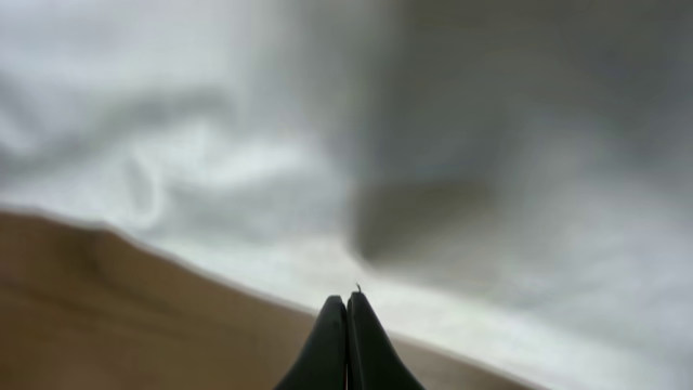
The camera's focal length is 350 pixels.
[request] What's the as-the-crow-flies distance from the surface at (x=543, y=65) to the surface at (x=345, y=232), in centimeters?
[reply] They're about 7.2 cm apart.
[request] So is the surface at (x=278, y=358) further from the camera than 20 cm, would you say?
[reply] no
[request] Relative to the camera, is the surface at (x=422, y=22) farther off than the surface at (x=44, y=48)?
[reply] no
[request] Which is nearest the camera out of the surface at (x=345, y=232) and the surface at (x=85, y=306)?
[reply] The nearer one is the surface at (x=345, y=232).
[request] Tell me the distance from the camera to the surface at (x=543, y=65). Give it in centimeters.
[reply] Close to 8.4 cm.
